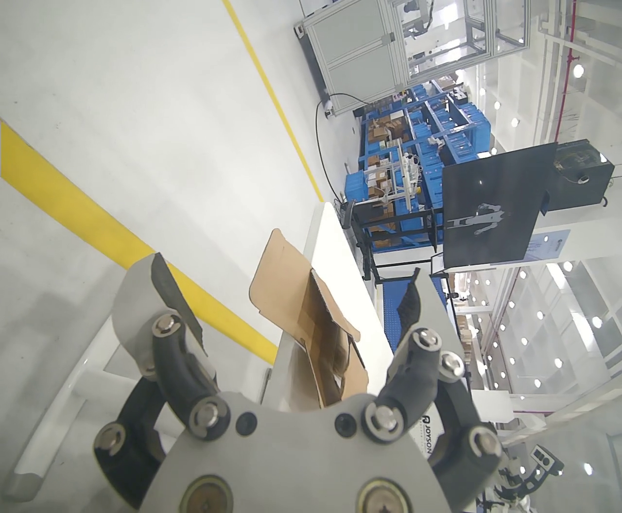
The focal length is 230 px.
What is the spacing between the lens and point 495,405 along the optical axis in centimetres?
414.8

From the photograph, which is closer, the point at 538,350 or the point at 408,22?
the point at 408,22

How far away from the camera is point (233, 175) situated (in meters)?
1.130

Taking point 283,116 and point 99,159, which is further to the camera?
point 283,116

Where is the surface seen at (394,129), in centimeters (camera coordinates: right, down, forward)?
(204.6, -276.1, 479.6)

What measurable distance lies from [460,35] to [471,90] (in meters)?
3.668

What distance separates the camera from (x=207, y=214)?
94.2 cm

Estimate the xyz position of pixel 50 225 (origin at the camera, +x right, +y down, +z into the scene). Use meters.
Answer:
(-0.571, -0.082, 0.499)

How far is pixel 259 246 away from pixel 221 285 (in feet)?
1.167

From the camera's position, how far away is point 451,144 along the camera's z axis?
3.552m

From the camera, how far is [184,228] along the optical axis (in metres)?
0.837

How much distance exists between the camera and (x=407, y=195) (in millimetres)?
2612

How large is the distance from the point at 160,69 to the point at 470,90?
270.17 inches

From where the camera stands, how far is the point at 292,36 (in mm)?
2164

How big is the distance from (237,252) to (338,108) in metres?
2.584

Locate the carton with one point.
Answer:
(311, 320)

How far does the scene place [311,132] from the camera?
2242mm
